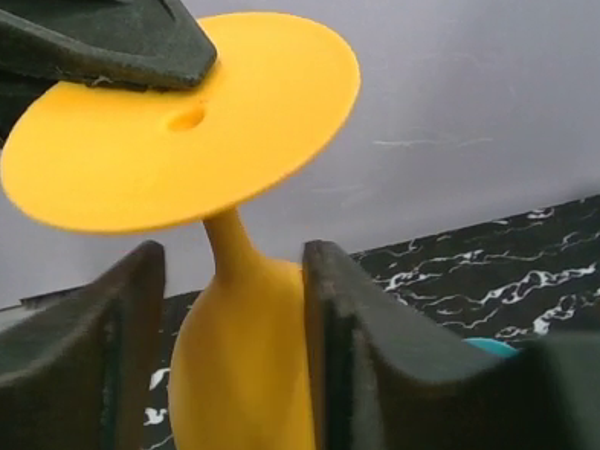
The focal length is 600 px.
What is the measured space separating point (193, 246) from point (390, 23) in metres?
0.349

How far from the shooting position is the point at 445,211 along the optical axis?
0.819 meters

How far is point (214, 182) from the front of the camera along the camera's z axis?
108 millimetres

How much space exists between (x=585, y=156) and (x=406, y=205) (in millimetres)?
260

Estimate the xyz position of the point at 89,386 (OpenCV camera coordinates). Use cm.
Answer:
(-2.7, 2.1, 7.8)

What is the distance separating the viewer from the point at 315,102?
0.118 meters

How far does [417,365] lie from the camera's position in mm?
72

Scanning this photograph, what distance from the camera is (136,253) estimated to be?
0.420ft

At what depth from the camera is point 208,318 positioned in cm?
16.4

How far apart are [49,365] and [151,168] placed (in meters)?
0.052

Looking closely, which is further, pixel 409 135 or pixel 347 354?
pixel 409 135

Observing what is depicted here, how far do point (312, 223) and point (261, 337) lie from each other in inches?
24.48

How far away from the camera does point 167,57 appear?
0.136m

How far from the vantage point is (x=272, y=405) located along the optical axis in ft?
0.522

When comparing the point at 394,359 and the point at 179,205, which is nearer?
the point at 394,359

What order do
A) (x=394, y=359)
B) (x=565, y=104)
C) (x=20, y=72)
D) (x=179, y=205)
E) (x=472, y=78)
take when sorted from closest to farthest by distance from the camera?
(x=394, y=359)
(x=179, y=205)
(x=20, y=72)
(x=472, y=78)
(x=565, y=104)

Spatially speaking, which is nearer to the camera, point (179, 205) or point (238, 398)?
point (179, 205)

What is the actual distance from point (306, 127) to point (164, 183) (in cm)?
2.9

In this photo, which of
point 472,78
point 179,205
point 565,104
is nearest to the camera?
point 179,205

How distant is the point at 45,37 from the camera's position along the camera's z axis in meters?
0.137

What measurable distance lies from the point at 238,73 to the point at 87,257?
0.643 metres

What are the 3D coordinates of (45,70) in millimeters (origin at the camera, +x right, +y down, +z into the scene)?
(-63, -38, 142)

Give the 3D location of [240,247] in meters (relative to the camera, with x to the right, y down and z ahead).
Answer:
(-0.015, 0.006, 0.152)
